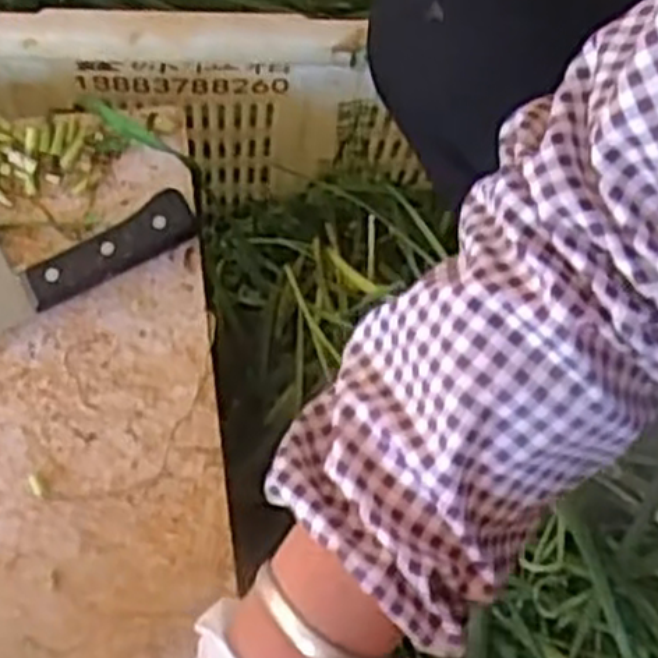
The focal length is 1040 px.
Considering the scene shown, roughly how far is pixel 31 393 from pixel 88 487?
0.185 feet

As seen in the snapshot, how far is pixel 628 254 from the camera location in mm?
355

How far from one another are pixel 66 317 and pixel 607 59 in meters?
0.315

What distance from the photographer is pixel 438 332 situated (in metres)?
0.392

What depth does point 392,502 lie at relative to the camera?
1.340ft

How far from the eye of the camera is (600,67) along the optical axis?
365 millimetres

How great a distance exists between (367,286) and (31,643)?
25.8cm

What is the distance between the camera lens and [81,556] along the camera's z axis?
516mm

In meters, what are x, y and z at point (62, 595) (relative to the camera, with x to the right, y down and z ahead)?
(-0.127, 0.124, 0.509)

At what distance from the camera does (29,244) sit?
1.833ft

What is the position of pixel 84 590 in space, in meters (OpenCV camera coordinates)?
(-0.117, 0.122, 0.512)

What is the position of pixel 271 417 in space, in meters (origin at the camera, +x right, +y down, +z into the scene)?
(-0.034, 0.050, 0.616)

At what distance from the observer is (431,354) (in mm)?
394

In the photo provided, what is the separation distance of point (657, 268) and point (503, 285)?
55 mm

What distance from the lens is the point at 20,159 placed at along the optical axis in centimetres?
57.0

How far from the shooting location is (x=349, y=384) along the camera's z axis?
42.1 centimetres

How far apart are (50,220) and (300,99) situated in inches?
7.73

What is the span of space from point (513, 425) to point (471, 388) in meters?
0.021
